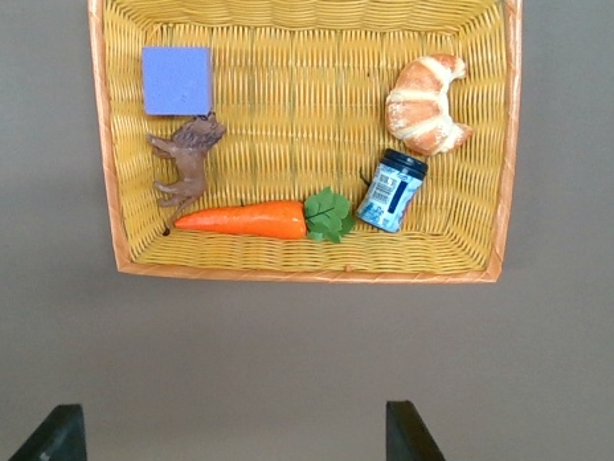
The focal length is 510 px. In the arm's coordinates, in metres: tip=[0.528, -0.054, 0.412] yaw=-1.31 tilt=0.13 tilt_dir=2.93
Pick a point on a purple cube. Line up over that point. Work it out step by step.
Purple cube: pixel (176, 72)
Going straight down, the gripper lands at: (280, 192)
Gap right in the image ≈ -0.090 m
Gap up in the image ≈ 0.122 m
Image right, in the arm's axes = (cos(yaw), sin(yaw)) = (cos(-1.31), sin(-1.31)) = (0.258, -0.966)
Image up, in the arm's axes = (-sin(yaw), cos(yaw)) = (0.966, 0.258)
Move = gap right × image right + gap up × image up = -0.090 × (0.258, -0.966) + 0.122 × (0.966, 0.258) = (0.095, 0.118) m
Goal = tip + move = (0.528, -0.054) + (0.095, 0.118) = (0.623, 0.064) m
Length of the move = √(0.095² + 0.118²) = 0.151 m
Lined up before moving (within 0.02 m)? 0.151 ≥ 0.02, so no
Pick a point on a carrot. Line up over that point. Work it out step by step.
Carrot: pixel (278, 220)
Going straight down, the gripper lands at: (280, 192)
Gap right in the image ≈ -0.001 m
Gap up in the image ≈ -0.026 m
Image right, in the arm's axes = (cos(yaw), sin(yaw)) = (cos(-1.31), sin(-1.31)) = (0.258, -0.966)
Image up, in the arm's axes = (-sin(yaw), cos(yaw)) = (0.966, 0.258)
Move = gap right × image right + gap up × image up = -0.001 × (0.258, -0.966) + (-0.026) × (0.966, 0.258) = (-0.025, -0.006) m
Goal = tip + move = (0.528, -0.054) + (-0.025, -0.006) = (0.503, -0.060) m
Length of the move = √((-0.025)² + (-0.006)²) = 0.026 m
Lined up before moving (within 0.02 m)? 0.026 ≥ 0.02, so no
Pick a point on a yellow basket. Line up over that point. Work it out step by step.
Yellow basket: pixel (311, 52)
Going straight down, the gripper lands at: (280, 192)
Gap right in the image ≈ 0.034 m
Gap up in the image ≈ 0.144 m
Image right, in the arm's axes = (cos(yaw), sin(yaw)) = (cos(-1.31), sin(-1.31)) = (0.258, -0.966)
Image up, in the arm's axes = (-sin(yaw), cos(yaw)) = (0.966, 0.258)
Move = gap right × image right + gap up × image up = 0.034 × (0.258, -0.966) + 0.144 × (0.966, 0.258) = (0.148, 0.004) m
Goal = tip + move = (0.528, -0.054) + (0.148, 0.004) = (0.676, -0.050) m
Length of the move = √(0.148² + 0.004²) = 0.148 m
Lined up before moving (within 0.02 m)? 0.148 ≥ 0.02, so no
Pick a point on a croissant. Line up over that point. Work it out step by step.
Croissant: pixel (420, 121)
Going straight down, the gripper lands at: (280, 192)
Gap right in the image ≈ 0.137 m
Gap up in the image ≈ 0.075 m
Image right, in the arm's axes = (cos(yaw), sin(yaw)) = (cos(-1.31), sin(-1.31)) = (0.258, -0.966)
Image up, in the arm's axes = (-sin(yaw), cos(yaw)) = (0.966, 0.258)
Move = gap right × image right + gap up × image up = 0.137 × (0.258, -0.966) + 0.075 × (0.966, 0.258) = (0.108, -0.113) m
Goal = tip + move = (0.528, -0.054) + (0.108, -0.113) = (0.636, -0.167) m
Length of the move = √(0.108² + (-0.113)²) = 0.156 m
Lined up before moving (within 0.02 m)? 0.156 ≥ 0.02, so no
